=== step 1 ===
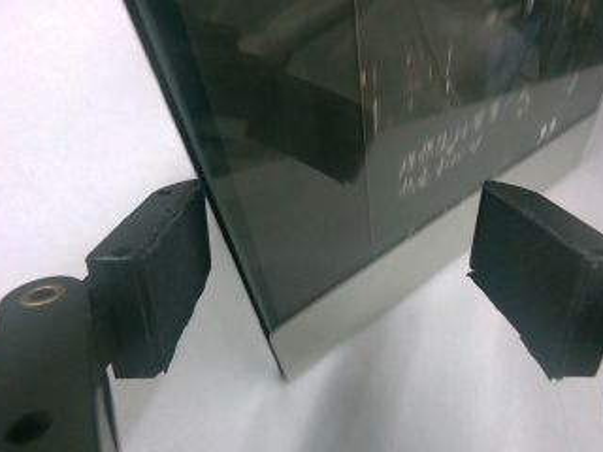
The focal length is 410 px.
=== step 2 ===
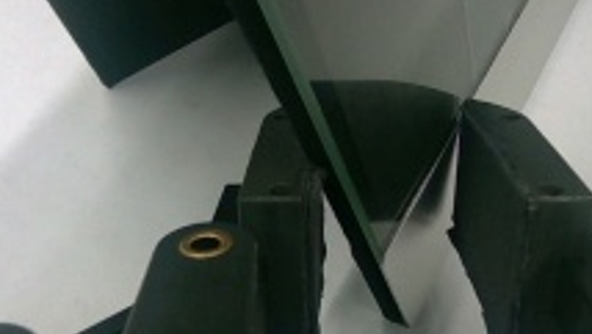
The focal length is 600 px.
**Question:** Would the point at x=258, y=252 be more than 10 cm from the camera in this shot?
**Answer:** no

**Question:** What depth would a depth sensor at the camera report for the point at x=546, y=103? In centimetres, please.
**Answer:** 13.5

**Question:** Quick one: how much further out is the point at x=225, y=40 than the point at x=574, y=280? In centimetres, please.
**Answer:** 8.6

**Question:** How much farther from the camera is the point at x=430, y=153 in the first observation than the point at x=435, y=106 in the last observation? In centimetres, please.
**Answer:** 2.5

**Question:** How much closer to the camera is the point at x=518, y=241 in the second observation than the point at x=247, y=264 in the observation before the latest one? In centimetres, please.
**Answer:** 2.4

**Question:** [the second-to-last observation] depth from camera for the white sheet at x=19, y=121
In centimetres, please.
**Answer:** 20.4

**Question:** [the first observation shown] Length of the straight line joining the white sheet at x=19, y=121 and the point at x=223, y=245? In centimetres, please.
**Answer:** 13.0

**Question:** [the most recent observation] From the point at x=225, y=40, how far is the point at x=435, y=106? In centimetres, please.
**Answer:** 8.1

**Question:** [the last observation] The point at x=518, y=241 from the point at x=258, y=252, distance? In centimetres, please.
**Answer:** 3.2

